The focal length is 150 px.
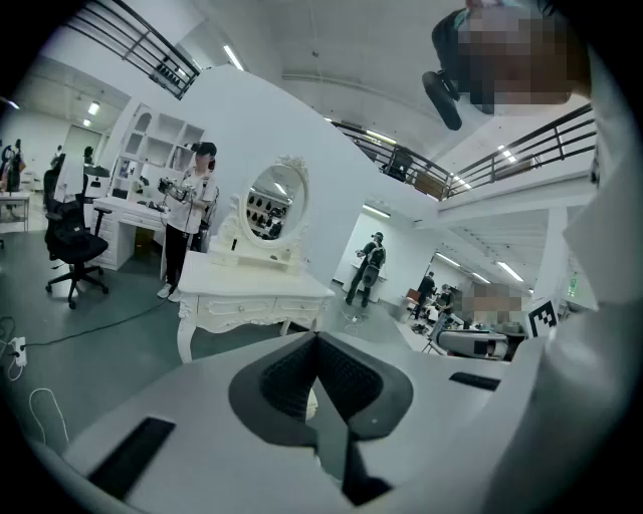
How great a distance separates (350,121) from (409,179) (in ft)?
11.815

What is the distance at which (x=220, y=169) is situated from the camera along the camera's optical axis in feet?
4.217

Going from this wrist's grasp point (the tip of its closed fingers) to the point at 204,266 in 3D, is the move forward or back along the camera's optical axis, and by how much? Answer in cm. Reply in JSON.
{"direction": "forward", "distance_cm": 60.0}

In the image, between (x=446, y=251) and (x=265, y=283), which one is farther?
(x=446, y=251)

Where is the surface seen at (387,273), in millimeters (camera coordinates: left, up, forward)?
(-1978, -449, 4097)

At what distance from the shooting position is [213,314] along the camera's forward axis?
59.1cm

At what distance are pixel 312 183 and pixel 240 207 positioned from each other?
2.272 ft

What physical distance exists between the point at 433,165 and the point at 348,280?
3.618m

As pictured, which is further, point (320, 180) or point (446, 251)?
point (446, 251)

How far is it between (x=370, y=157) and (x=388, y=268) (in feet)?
9.620

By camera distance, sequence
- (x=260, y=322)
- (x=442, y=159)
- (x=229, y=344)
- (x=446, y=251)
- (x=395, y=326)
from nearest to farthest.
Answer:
(x=260, y=322) < (x=229, y=344) < (x=395, y=326) < (x=442, y=159) < (x=446, y=251)

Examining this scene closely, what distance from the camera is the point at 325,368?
0.092 meters

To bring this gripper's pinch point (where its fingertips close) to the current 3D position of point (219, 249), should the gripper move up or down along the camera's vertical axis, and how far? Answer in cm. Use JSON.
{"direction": "up", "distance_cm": 10.3}

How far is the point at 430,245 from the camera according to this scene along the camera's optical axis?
4027mm

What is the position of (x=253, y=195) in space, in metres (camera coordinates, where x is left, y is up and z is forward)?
(0.433, 0.423, 0.934)

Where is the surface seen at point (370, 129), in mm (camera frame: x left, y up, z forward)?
(-1886, 4676, 4343)

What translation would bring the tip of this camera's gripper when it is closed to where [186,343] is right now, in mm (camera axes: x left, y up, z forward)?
(632, -355, 415)

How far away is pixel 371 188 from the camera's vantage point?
1467mm

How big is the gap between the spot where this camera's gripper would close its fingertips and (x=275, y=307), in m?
0.822

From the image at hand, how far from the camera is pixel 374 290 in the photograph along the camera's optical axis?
3.990m

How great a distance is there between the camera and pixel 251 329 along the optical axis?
4.608 feet

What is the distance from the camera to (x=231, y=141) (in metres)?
1.291

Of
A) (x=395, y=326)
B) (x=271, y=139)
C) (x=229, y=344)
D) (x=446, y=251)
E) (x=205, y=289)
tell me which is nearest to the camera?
(x=205, y=289)

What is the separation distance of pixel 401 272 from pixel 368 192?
343.1 cm

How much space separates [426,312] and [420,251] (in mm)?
1968

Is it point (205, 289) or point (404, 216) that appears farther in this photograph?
point (404, 216)

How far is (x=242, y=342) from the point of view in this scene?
119.6 cm
